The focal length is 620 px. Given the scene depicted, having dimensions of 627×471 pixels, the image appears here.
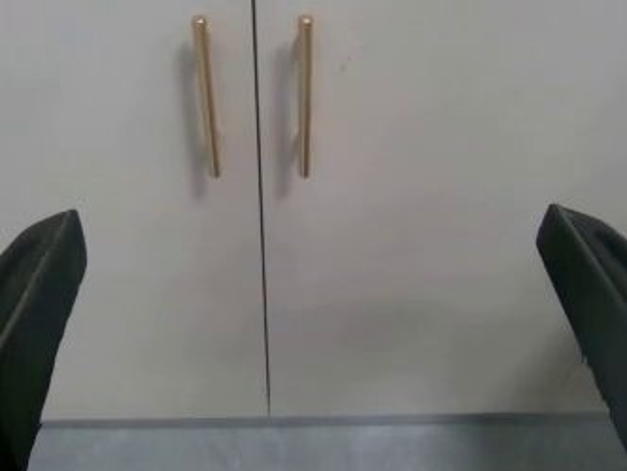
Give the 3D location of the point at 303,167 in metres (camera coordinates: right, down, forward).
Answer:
(-0.012, -0.060, 0.550)

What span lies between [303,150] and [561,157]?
24.9 centimetres

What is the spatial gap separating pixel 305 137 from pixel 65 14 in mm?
212

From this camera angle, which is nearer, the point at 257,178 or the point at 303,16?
the point at 303,16

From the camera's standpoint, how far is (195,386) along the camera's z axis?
81.5cm

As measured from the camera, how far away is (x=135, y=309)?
70.1 centimetres

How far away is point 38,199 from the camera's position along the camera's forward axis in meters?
0.587

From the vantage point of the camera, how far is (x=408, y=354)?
2.589 feet

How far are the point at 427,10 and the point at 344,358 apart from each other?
44.9 centimetres

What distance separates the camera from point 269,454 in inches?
36.84

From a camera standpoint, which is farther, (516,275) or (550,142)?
(516,275)

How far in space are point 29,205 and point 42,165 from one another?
5.5 cm

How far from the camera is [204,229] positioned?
0.626 meters

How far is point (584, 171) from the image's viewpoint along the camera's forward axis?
61.0cm

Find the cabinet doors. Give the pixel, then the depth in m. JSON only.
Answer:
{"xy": [425, 193], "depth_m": 0.613}

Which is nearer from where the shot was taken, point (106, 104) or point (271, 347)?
point (106, 104)

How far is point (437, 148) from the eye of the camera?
57.7 cm

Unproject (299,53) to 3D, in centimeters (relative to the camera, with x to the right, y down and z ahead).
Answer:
(-1.4, -14.6, 50.3)
